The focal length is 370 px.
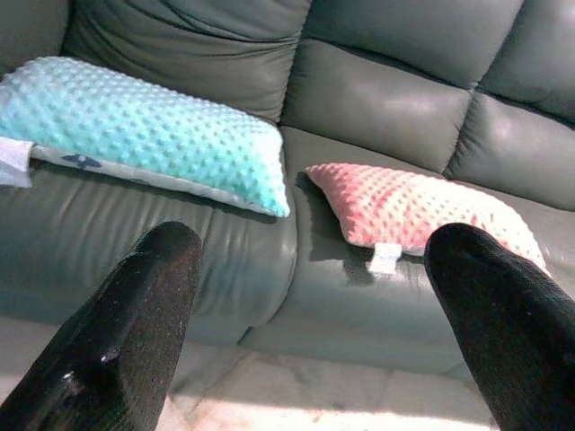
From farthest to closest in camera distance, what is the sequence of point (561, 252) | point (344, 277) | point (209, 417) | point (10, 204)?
point (561, 252)
point (209, 417)
point (344, 277)
point (10, 204)

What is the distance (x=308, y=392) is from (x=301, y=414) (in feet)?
0.172

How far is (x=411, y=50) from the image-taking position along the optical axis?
0.942 metres

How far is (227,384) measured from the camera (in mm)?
820

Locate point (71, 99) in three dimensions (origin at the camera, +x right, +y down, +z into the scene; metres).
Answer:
(-0.305, -0.159, 0.498)

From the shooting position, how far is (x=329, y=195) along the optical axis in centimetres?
67.1

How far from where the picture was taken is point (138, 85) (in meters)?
0.583

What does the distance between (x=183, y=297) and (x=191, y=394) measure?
0.809 meters

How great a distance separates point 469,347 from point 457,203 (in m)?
0.660

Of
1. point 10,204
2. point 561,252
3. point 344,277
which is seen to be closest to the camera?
point 10,204

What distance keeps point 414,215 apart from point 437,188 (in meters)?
0.116

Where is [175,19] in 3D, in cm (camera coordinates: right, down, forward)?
(-25.6, -42.9, 79.4)

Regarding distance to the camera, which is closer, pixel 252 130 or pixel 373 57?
pixel 252 130

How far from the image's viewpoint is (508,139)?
1.067 m

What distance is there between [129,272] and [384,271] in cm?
57.8

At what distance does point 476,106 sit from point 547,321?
115.8 cm

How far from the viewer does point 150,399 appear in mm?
71

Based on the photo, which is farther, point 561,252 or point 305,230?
point 561,252

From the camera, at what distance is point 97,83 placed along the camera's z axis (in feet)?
1.764

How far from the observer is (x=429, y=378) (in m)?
1.012

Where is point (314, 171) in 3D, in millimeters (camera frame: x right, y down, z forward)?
(46, -86, 738)

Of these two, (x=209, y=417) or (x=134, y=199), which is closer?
(x=134, y=199)

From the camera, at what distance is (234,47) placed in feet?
2.795
